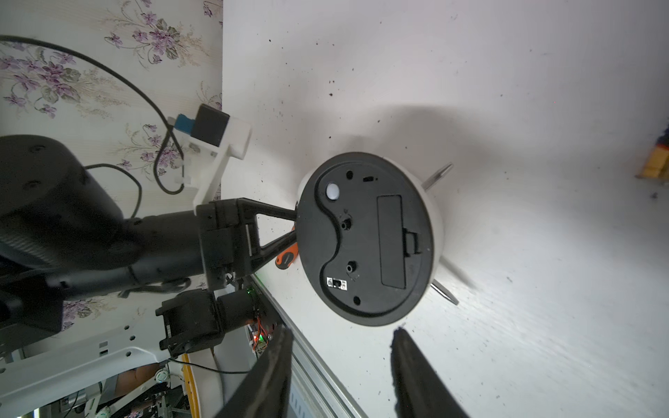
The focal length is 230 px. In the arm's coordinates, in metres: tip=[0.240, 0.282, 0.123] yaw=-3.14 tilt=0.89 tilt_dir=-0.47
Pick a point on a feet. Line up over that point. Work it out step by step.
Feet: pixel (438, 173)
Going straight down, the gripper lands at: (338, 341)
Error right in the picture: about -0.019 m, after correcting for the viewing angle (in raw pixels, the point is right of the landing spot)
Error up in the picture: about 0.067 m
Picture right, in the arm's axes = (cos(yaw), sin(yaw)) = (cos(-3.14), sin(-3.14)) = (-1.000, -0.002)
Picture up, in the arm's axes = (-sin(yaw), cos(yaw)) = (0.002, -1.000)
Move = error right * picture right + error up * picture up = -0.019 * (-1.000, -0.002) + 0.067 * (0.002, -1.000) = (0.019, -0.067) m
Goal = tip + move = (0.240, 0.282) + (0.019, -0.067) = (0.259, 0.215) m
Length of the move = sqrt(0.019^2 + (-0.067)^2) = 0.070 m
Lined up already (within 0.02 m)? 0.070 >= 0.02, so no
